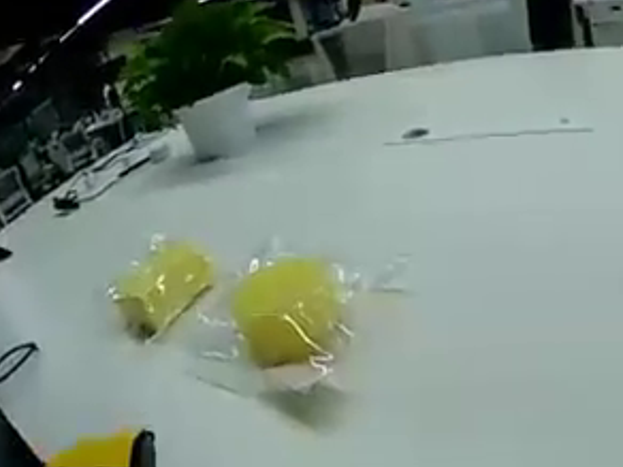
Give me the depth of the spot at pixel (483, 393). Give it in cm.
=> 22.1 cm.
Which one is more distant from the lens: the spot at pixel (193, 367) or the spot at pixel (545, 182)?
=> The spot at pixel (545, 182).
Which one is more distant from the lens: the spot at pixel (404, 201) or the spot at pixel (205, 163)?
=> The spot at pixel (205, 163).
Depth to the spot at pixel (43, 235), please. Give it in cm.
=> 99.8 cm.
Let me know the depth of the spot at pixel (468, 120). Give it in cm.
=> 61.9 cm.
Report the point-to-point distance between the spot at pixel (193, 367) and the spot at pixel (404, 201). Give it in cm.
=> 26.4 cm.
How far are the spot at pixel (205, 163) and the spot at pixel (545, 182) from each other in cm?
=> 70.3 cm.
